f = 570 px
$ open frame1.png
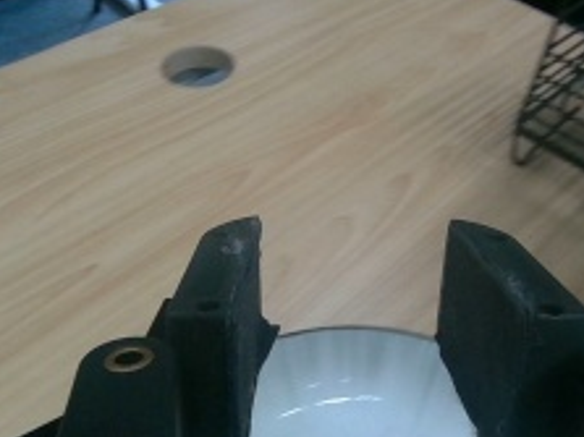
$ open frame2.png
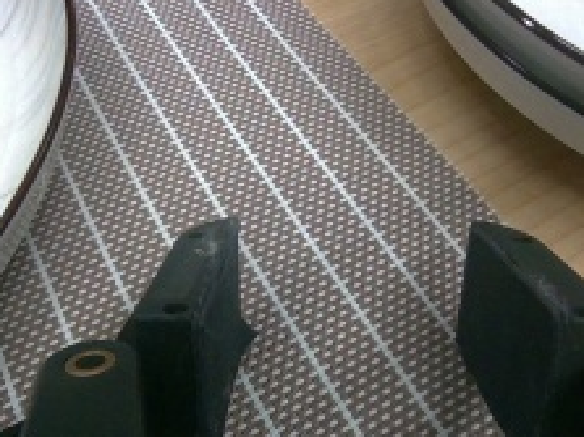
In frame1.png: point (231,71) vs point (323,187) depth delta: 0.073 m
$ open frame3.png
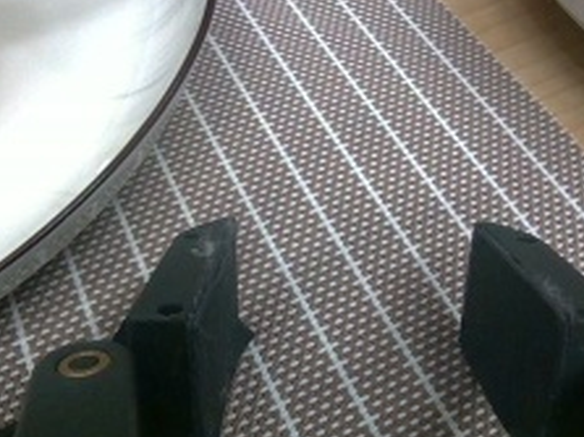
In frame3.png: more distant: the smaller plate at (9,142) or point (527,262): The smaller plate at (9,142)
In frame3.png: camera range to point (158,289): 0.072 m
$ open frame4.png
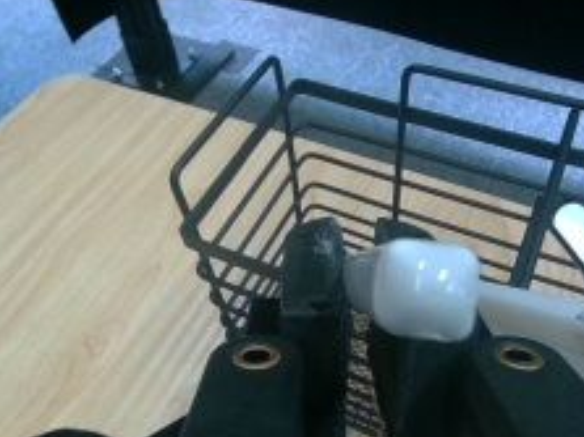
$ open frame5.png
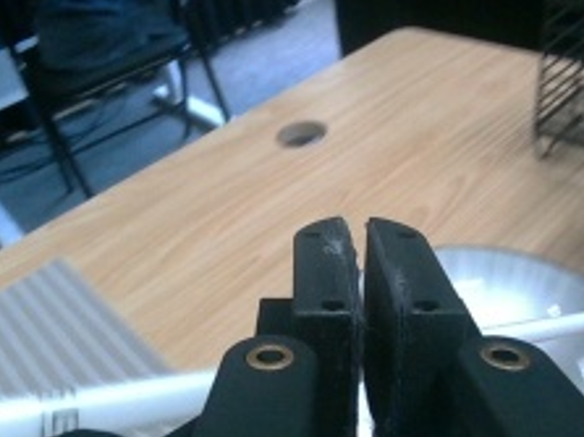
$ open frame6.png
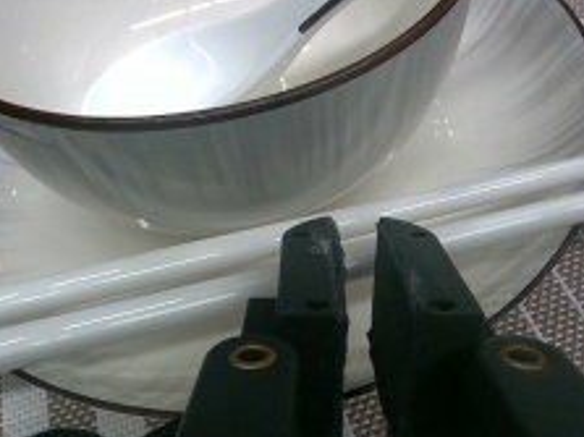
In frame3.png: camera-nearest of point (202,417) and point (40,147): Point (202,417)
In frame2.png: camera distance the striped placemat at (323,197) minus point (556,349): 0.066 m
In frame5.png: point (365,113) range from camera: 0.564 m
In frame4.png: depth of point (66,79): 0.458 m
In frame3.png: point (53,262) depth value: 0.116 m
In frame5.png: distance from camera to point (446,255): 0.338 m
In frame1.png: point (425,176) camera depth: 0.326 m
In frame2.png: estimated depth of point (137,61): 0.151 m
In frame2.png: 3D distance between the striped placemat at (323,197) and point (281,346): 0.035 m
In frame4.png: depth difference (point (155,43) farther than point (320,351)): 1.304 m
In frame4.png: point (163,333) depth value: 0.302 m
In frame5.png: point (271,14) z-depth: 2.559 m
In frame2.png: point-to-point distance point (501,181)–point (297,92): 0.053 m
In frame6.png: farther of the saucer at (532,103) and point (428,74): The saucer at (532,103)
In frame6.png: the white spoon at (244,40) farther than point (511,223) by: 0.040 m
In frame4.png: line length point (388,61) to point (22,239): 1.224 m
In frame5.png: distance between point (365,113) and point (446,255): 0.259 m
